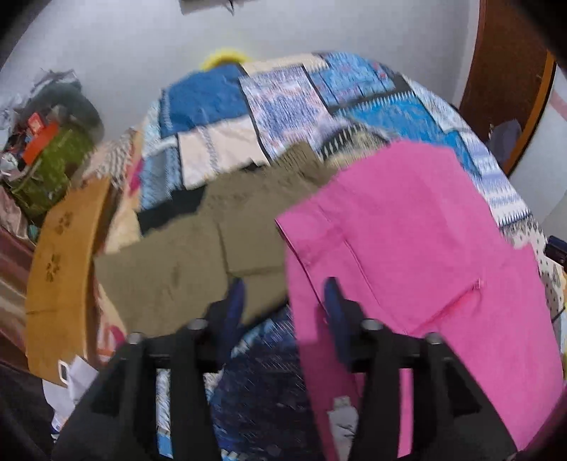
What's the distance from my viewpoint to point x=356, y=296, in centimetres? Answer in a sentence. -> Point x=356, y=296 sits 15.1 cm from the camera.
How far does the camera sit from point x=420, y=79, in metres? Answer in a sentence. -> From the lens, point x=420, y=79 is about 1.259 m away.
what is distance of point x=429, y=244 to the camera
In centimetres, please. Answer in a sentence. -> The estimated depth of point x=429, y=244 from the camera is 16.2 cm.
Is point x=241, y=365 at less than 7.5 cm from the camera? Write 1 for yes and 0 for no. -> 0
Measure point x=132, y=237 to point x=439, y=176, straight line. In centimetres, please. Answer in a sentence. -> Going straight from point x=132, y=237 to point x=439, y=176 covers 44.0 cm.
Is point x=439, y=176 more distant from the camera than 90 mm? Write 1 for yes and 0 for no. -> 1
